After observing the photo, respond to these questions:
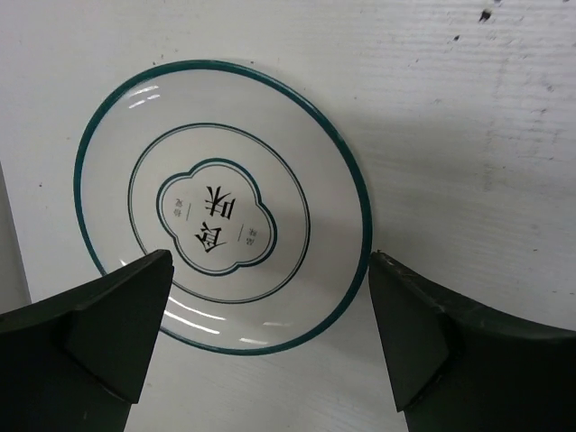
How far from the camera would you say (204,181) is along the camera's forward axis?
0.735 ft

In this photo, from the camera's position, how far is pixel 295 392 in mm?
256

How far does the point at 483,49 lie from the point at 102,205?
263mm

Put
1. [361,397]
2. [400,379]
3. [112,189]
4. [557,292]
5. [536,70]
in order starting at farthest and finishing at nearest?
[112,189], [361,397], [557,292], [536,70], [400,379]

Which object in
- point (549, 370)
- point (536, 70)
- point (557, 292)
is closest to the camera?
point (549, 370)

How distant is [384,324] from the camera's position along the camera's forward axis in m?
0.128

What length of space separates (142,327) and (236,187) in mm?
114

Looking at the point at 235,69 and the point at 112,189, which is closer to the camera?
the point at 235,69

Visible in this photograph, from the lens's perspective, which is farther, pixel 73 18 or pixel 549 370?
pixel 73 18

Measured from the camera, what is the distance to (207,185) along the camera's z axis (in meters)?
0.224

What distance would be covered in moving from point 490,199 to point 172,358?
26.9cm

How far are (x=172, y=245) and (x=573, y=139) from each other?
23.3 centimetres

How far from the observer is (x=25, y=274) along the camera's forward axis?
1.147ft

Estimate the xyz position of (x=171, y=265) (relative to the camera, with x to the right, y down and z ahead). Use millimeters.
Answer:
(-50, 21, 149)

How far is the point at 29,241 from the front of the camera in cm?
32.7

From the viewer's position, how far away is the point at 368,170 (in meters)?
0.184

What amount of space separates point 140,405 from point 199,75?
321mm

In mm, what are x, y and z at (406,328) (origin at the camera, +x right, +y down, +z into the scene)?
(35, 33, 104)

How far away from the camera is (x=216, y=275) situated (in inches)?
9.71

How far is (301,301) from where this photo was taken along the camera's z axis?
22.6 cm

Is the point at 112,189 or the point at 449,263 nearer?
the point at 449,263

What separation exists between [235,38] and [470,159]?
13.3 centimetres

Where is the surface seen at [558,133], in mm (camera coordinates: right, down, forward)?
(112, -35, 148)
